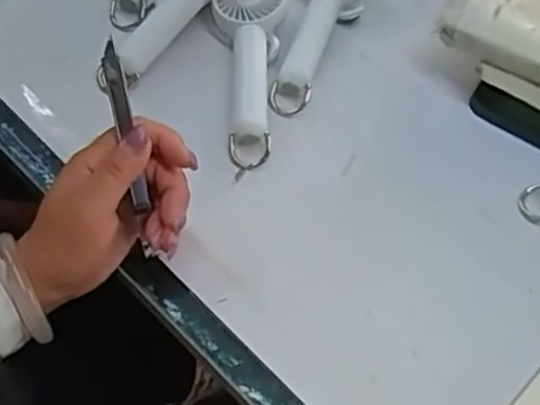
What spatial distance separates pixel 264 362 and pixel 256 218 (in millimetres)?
99

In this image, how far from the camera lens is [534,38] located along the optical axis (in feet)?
1.673

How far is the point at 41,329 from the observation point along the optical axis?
1.390 ft

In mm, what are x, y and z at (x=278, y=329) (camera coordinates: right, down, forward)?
(5, 78, 439)

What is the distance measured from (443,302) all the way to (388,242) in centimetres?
5.2

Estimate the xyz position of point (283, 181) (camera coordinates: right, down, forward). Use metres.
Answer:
(0.008, -0.015, 0.492)

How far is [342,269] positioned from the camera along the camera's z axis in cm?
46.4

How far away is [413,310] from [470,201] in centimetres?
9.6

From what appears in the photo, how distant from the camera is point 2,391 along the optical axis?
39.9 cm

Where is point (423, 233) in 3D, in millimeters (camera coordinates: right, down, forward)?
(103, 21, 485)

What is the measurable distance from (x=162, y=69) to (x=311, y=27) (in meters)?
0.120

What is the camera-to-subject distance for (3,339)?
400 mm

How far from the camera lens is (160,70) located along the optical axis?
20.63 inches

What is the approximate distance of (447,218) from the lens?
0.494 meters

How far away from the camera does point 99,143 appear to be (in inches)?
16.20

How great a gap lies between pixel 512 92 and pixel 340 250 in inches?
6.89

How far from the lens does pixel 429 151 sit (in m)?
0.521

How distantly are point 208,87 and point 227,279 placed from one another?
14.7 cm
